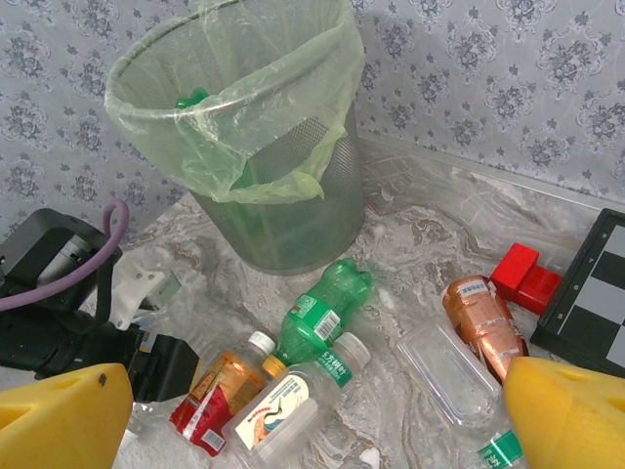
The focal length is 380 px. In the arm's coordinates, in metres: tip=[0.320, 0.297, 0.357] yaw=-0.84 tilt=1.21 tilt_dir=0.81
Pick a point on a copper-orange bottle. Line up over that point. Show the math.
Copper-orange bottle: pixel (483, 322)
Where the gripper would land: below the picture
Offset right in the picture ≈ 0.106 m
Offset up in the picture ≈ 0.152 m
Picture right, in the arm's axes = (cos(yaw), sin(yaw)) = (cos(-0.84), sin(-0.84)) = (0.667, -0.745)
Picture up, in the arm's axes = (-sin(yaw), cos(yaw)) = (0.745, 0.667)
Move = offset right × picture right + offset up × picture up = 0.106 × (0.667, -0.745) + 0.152 × (0.745, 0.667) = (0.184, 0.022) m
Goal = tip + move = (0.320, 0.297) + (0.184, 0.022) = (0.504, 0.319) m
Distance to move = √(0.184² + 0.022²) = 0.185 m
Lined up already (within 0.02 m)? 0.185 ≥ 0.02, so no
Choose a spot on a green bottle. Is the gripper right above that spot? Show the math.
Green bottle: pixel (327, 308)
Where the gripper would land: below the picture
Offset right in the picture ≈ -0.049 m
Offset up in the picture ≈ 0.196 m
Picture right, in the arm's axes = (cos(yaw), sin(yaw)) = (cos(-0.84), sin(-0.84)) = (0.667, -0.745)
Picture up, in the arm's axes = (-sin(yaw), cos(yaw)) = (0.745, 0.667)
Move = offset right × picture right + offset up × picture up = -0.049 × (0.667, -0.745) + 0.196 × (0.745, 0.667) = (0.113, 0.167) m
Goal = tip + move = (0.320, 0.297) + (0.113, 0.167) = (0.433, 0.464) m
Distance to move = √(0.113² + 0.167²) = 0.202 m
Lined up (within 0.02 m)? 0.202 ≥ 0.02, so no
